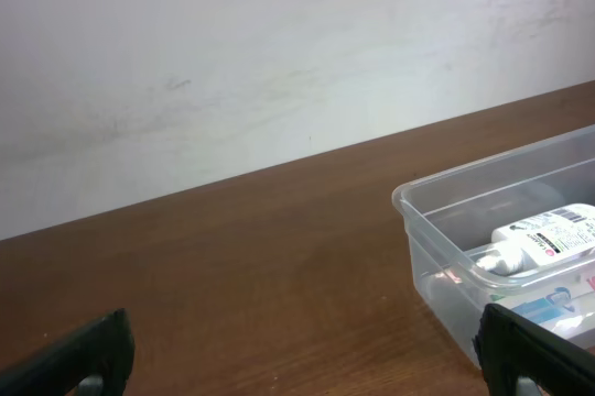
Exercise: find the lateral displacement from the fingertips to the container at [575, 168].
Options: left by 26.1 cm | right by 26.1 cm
right by 26.1 cm
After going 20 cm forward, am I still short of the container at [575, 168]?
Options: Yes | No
Yes
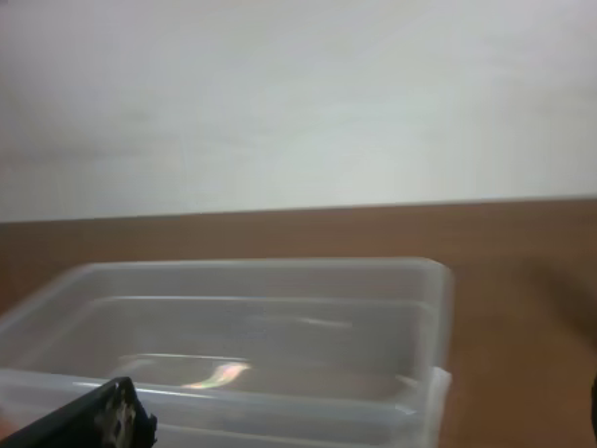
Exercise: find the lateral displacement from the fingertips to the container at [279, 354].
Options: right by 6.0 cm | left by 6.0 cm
left by 6.0 cm
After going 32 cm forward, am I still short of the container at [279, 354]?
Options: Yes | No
No
